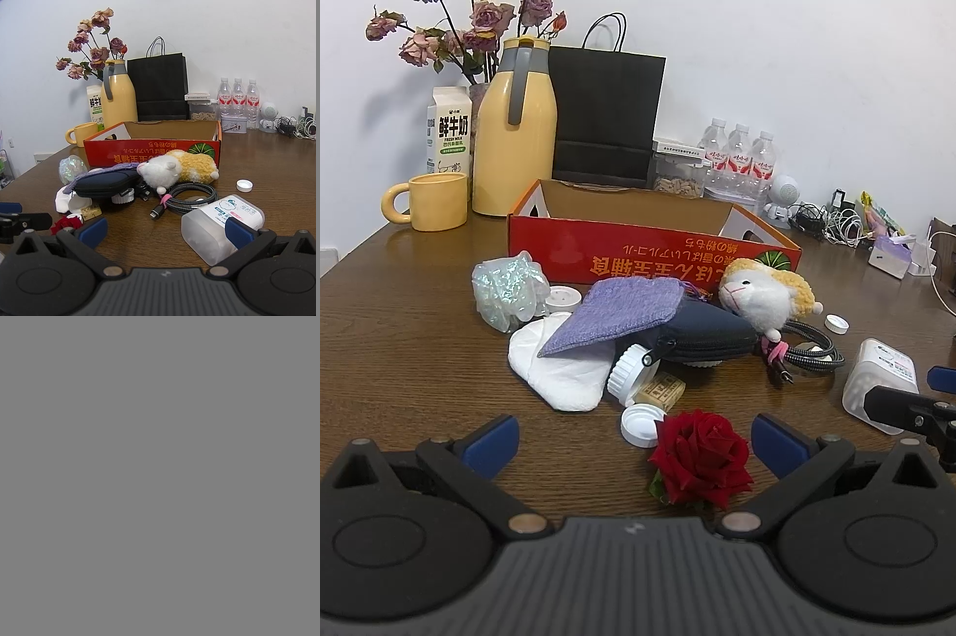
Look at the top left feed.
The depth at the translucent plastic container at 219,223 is 16.8 cm.
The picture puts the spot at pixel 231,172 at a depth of 36.5 cm.
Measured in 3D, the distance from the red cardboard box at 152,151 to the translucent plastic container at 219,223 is 24.1 cm.
